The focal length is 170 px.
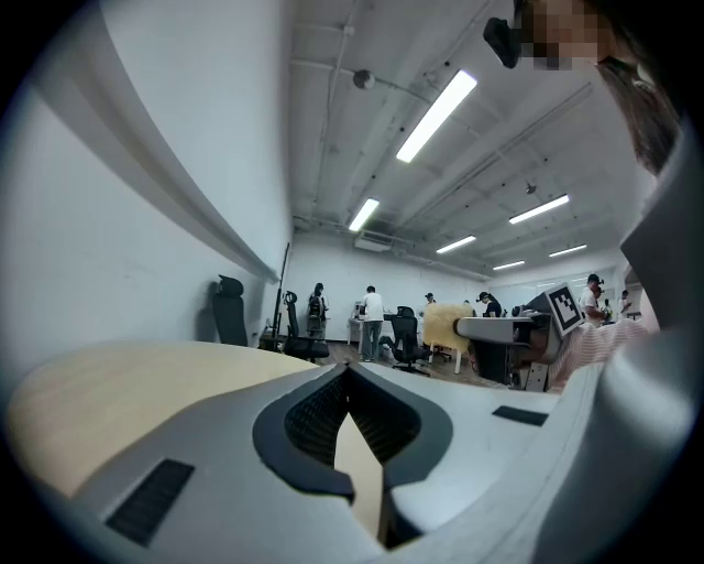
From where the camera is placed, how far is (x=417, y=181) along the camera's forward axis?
265.0cm

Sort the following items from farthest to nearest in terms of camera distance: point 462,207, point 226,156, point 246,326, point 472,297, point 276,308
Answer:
point 472,297, point 462,207, point 246,326, point 276,308, point 226,156

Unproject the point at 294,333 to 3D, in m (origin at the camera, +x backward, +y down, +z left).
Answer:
(-1.951, 0.666, 0.659)

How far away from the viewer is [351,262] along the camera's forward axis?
4752 mm

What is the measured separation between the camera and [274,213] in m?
2.148

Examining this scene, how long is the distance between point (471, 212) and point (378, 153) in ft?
8.482

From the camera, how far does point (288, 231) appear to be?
145.48 inches

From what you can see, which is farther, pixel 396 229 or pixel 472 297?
pixel 472 297

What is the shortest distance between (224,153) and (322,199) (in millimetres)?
2876

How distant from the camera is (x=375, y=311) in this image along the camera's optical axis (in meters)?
3.187

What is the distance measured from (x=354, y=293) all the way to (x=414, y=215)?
8.393 feet

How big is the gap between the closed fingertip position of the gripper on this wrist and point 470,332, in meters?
0.162

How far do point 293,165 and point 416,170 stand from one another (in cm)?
203.1

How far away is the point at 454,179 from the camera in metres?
2.407

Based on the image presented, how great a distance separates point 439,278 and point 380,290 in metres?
2.291

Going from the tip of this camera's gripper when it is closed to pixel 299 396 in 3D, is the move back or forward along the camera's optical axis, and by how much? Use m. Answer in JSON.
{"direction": "back", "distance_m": 0.041}

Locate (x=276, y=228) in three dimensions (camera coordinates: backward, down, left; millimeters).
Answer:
(-2455, -802, 1120)

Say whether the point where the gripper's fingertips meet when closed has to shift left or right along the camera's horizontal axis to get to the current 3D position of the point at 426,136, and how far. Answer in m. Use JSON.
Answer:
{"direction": "right", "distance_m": 0.834}

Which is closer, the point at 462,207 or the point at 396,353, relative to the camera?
the point at 396,353

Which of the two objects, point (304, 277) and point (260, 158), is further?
point (304, 277)

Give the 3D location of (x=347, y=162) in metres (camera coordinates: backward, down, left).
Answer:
(-2.394, -1.908, 0.009)

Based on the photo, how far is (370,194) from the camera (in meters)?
3.157

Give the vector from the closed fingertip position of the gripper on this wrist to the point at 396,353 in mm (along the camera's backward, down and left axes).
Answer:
(-2124, 1010, -696)

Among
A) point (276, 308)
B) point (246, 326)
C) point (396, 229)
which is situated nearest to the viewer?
point (276, 308)

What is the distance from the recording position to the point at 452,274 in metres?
5.443

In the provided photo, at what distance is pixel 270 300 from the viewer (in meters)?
3.545

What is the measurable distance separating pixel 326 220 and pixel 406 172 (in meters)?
2.239
